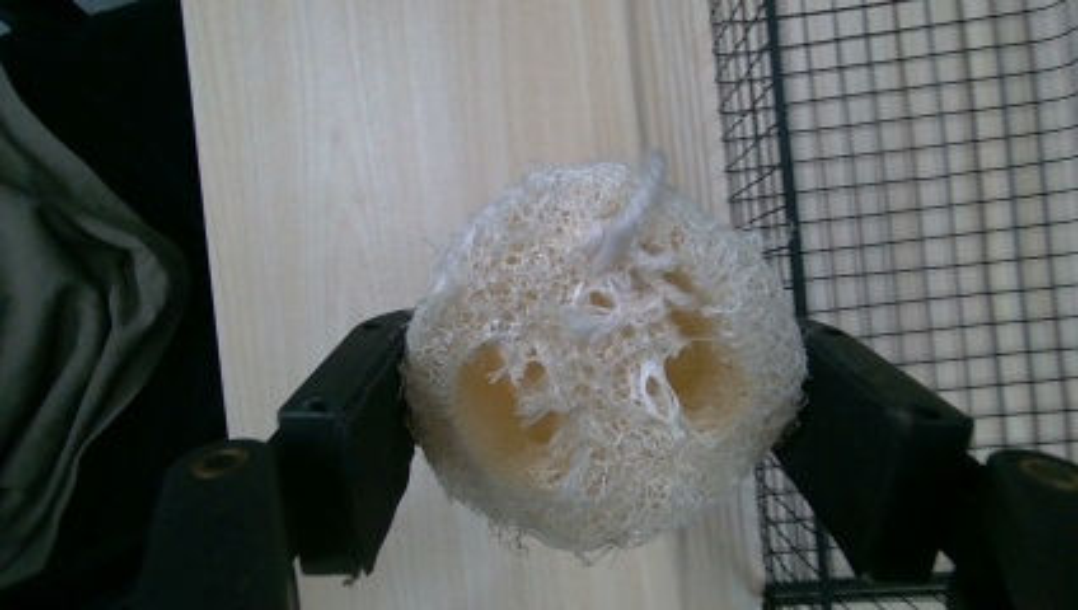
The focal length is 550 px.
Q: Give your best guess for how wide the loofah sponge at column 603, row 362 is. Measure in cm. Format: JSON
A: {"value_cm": 4.8}
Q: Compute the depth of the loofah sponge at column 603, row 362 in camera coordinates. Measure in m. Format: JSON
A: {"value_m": 0.069}
